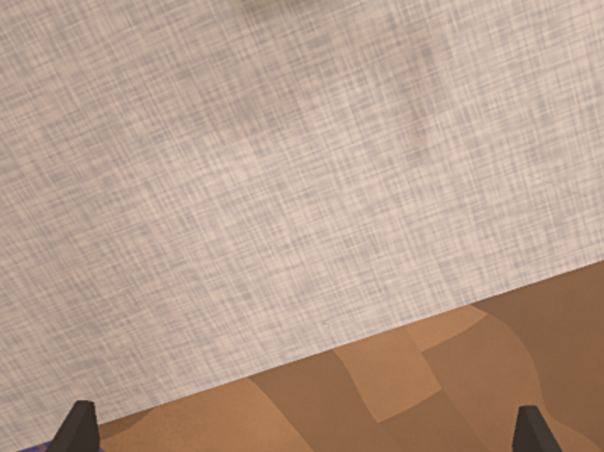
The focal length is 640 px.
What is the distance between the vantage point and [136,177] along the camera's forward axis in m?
0.209

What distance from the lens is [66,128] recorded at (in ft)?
0.662

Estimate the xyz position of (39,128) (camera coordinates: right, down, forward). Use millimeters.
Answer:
(-81, -31, 202)

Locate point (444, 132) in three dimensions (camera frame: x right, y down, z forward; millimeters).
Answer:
(45, -29, 199)

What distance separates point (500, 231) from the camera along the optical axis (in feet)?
0.702

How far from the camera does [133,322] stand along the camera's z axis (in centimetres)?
23.4

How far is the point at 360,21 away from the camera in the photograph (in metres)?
0.185

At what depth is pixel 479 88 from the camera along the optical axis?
0.633 feet

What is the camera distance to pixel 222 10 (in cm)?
18.5

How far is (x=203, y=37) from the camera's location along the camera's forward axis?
18.8 centimetres

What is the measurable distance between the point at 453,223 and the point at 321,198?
0.045 m

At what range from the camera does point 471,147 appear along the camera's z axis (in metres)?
0.201

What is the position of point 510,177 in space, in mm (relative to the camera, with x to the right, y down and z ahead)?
(67, -16, 205)
